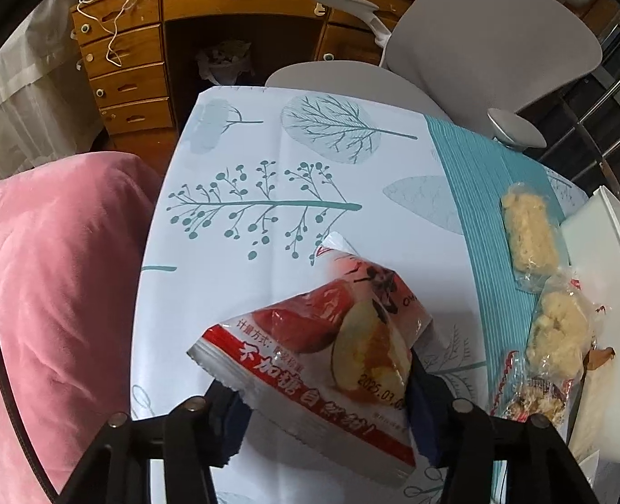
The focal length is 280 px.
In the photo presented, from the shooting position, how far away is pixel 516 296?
0.190 meters

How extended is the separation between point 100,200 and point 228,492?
38.2 centimetres

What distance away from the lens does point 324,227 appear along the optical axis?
0.598ft

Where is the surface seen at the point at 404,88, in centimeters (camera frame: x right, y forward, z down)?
(24.9, 64.7, -45.9)

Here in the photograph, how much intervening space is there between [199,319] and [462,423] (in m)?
0.134

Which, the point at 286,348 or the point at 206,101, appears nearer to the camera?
the point at 286,348

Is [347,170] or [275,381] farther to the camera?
[347,170]

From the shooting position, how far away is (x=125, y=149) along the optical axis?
3.314 ft

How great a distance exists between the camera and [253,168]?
19.4cm

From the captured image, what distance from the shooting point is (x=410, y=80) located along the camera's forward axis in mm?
667

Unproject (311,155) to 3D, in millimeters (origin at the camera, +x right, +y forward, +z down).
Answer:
(1, 209, -75)

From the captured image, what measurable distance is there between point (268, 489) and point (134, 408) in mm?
86

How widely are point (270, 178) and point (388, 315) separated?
5.15 inches

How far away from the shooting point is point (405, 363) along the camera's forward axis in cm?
9.4

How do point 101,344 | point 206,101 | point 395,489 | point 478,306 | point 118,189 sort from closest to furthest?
point 395,489 → point 478,306 → point 206,101 → point 101,344 → point 118,189

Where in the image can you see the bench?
[246,154]

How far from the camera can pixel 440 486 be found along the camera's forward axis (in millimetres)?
116

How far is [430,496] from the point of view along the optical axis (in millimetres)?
112
